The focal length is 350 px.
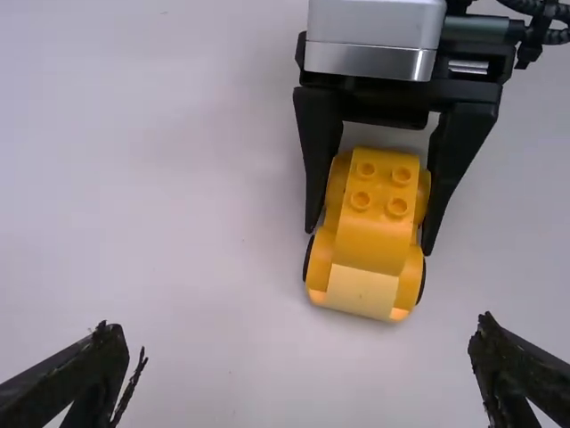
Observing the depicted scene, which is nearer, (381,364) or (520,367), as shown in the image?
(520,367)

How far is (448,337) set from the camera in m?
0.183

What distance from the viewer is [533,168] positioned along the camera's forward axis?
0.226m

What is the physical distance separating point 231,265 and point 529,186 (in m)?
0.195

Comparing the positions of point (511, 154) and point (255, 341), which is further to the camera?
point (511, 154)

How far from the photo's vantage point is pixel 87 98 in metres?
0.279

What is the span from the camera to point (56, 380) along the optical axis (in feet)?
0.224

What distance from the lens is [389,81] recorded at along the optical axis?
0.161 meters

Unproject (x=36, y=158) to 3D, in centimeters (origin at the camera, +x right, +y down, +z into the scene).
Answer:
(-18.9, -4.4, 25.4)

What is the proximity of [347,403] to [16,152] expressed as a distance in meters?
0.287

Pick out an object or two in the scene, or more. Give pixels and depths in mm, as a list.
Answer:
- yellow taxi [370, 231]: 160 mm

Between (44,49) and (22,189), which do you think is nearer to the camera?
(22,189)

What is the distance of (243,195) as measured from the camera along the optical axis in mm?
229

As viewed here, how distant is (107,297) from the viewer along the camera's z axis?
20.3 centimetres

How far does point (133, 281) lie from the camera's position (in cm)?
20.7

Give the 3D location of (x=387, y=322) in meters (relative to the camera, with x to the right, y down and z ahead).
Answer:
(0.052, 0.057, 0.188)

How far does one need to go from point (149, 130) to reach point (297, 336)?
185 millimetres

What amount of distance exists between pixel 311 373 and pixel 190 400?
0.208 ft
